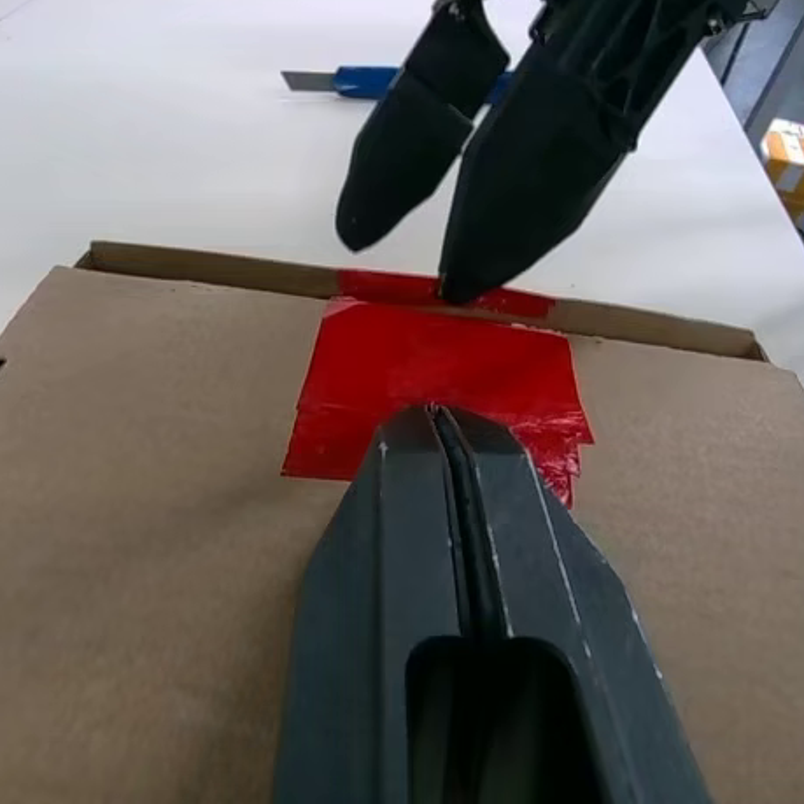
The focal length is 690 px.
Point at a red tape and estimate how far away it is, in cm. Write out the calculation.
Pixel: (382, 358)
Edge pixels: (304, 386), (583, 414)
Span in the image = sqrt((583 - 304)^2 + (414 - 386)^2) = 280 px
Physical span: about 4.7 cm
Depth = focal length * physical span / span in the image = 690 * 4.7 / 280 = 11.6 cm
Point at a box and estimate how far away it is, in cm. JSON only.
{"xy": [60, 598], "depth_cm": 8.6}
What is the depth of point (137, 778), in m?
0.070
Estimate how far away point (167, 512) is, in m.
0.096
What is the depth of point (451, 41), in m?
0.185
